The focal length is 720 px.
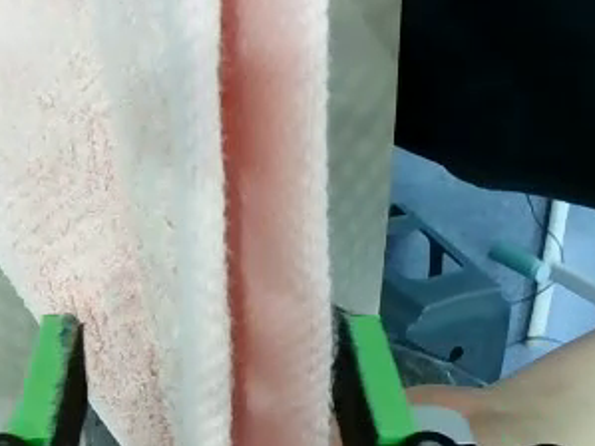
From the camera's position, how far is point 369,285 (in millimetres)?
652

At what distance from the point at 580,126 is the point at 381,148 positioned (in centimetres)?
18.5

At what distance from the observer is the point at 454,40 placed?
57.6cm

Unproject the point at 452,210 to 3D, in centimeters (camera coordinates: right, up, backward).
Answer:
(41.5, 3.1, -189.7)

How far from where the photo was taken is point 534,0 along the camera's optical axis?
0.48m

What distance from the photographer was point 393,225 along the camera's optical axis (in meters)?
1.69

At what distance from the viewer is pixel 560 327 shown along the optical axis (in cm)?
211.1

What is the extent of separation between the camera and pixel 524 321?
2072 millimetres

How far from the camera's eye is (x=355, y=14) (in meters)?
0.56

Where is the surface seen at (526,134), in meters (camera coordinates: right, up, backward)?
(0.179, 0.066, -0.540)

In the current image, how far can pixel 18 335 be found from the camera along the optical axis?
0.52 m

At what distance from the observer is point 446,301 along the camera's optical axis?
1355mm

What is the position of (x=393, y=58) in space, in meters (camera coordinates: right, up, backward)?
(0.082, 0.136, -0.591)
